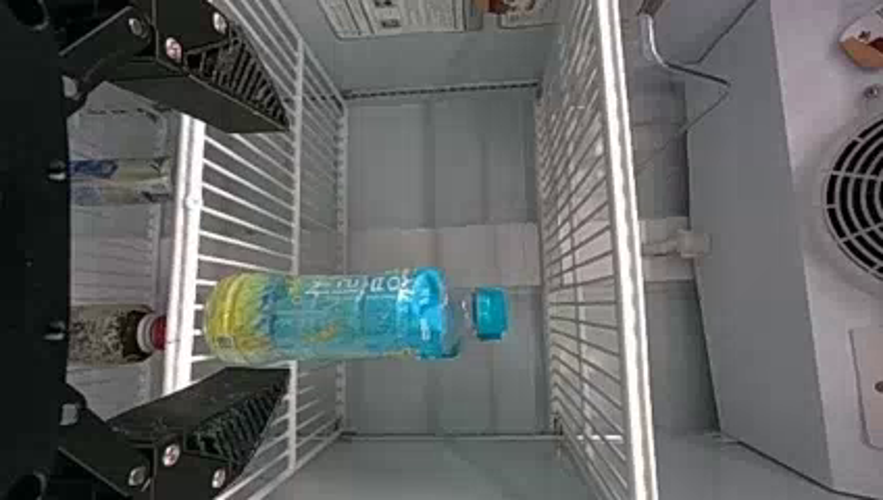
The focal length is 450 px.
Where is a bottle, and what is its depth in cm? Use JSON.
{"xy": [117, 332], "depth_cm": 47.9}
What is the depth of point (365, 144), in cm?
65.6
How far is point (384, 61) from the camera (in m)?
0.56
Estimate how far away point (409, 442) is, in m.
0.56
